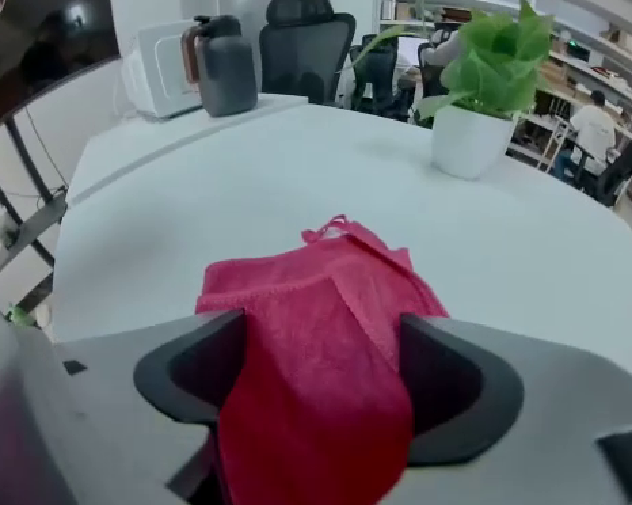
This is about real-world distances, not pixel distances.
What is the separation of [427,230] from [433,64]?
4.603 feet

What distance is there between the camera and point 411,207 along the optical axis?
181 mm

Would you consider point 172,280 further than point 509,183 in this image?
No

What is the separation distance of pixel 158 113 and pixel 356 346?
661 mm

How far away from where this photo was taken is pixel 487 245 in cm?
14.6

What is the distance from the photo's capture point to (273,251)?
6.08 inches

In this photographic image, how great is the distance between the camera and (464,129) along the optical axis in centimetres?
15.9

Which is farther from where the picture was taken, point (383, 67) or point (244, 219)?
point (383, 67)

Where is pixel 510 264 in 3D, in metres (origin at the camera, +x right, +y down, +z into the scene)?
(0.160, 0.017, 0.132)

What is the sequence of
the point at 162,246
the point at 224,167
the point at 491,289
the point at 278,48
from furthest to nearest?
the point at 278,48
the point at 224,167
the point at 162,246
the point at 491,289

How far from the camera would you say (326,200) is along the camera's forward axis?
0.191m

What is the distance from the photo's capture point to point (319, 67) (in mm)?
648

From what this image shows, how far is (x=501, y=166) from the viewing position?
0.232 m

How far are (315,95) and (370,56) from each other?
4.120 feet

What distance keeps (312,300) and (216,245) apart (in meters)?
0.107

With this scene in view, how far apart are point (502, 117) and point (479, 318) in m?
0.209

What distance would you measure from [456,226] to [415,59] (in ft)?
8.787

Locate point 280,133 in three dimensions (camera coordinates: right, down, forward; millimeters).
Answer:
(-65, -203, 312)

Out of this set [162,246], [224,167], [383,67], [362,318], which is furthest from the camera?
[383,67]

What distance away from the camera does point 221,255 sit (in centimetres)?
15.2

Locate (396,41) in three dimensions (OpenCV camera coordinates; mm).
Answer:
(736, -1876, 1167)

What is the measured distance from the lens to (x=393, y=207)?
0.181m
